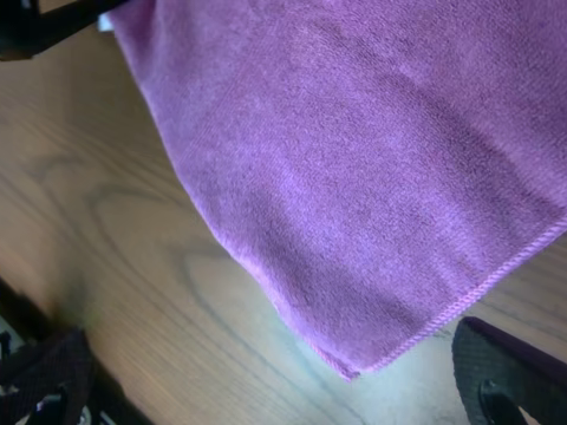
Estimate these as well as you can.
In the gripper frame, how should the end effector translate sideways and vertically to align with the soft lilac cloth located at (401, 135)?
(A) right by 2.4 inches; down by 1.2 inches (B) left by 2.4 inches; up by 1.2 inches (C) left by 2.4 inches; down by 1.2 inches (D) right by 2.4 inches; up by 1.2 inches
D
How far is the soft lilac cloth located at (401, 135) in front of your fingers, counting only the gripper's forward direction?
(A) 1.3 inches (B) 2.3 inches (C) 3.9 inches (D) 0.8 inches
C
